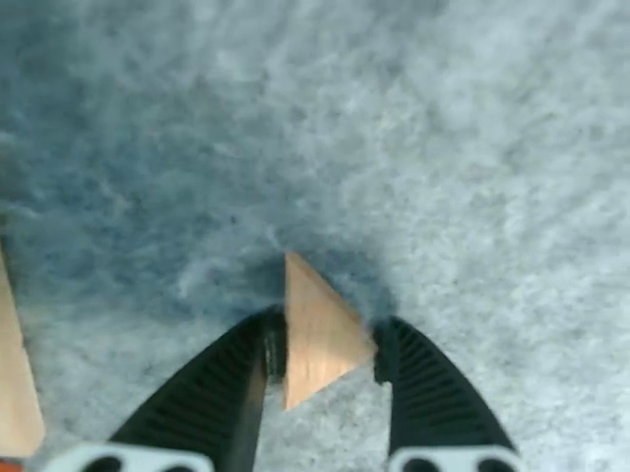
At what distance from the camera does the point at (x=51, y=324) appear? In centimeters, please.
Answer:
12.1 cm
At what distance from the camera does the point at (x=586, y=124) appear? In centimeters, please.
Answer:
9.4 cm
At what distance from the camera does the point at (x=395, y=122) appear? In centimeters, please.
Answer:
9.5 cm
